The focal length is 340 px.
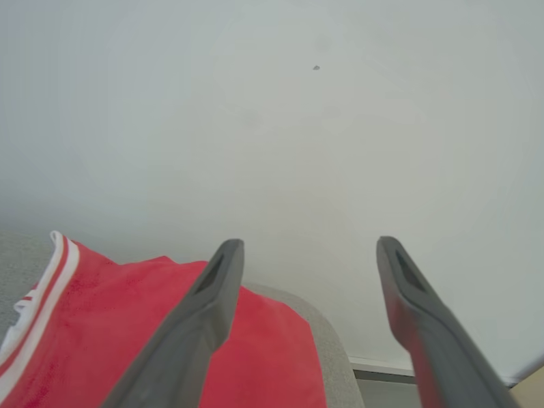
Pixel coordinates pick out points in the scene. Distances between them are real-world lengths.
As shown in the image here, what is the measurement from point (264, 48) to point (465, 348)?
0.346 metres

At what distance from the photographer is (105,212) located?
0.441 m

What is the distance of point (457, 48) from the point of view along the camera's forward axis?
0.349 m

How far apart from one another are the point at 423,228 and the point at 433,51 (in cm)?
23.6

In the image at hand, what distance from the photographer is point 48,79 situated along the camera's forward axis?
1.195ft

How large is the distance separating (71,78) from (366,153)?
0.317 metres

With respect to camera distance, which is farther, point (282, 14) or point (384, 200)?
point (384, 200)

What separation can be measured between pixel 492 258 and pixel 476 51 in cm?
33.3

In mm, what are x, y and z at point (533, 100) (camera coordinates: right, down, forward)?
(317, -129, 375)

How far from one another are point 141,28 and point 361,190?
29.1cm

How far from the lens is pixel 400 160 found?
41.5 centimetres

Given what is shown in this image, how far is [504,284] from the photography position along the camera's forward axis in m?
0.534

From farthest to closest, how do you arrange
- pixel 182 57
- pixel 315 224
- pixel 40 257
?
1. pixel 315 224
2. pixel 182 57
3. pixel 40 257

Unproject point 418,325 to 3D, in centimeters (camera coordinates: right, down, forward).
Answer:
(3.3, 2.8, 7.1)

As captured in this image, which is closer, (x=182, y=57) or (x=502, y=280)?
(x=182, y=57)

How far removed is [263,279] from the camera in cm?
50.8

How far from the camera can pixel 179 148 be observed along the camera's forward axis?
0.403m

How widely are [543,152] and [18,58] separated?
1.988 feet

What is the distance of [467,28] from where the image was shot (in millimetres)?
339

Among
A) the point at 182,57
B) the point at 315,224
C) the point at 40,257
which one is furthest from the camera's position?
the point at 315,224

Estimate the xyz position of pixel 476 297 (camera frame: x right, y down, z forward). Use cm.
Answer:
(37.1, 16.9, 54.9)

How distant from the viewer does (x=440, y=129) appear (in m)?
0.395

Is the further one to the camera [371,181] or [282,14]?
[371,181]
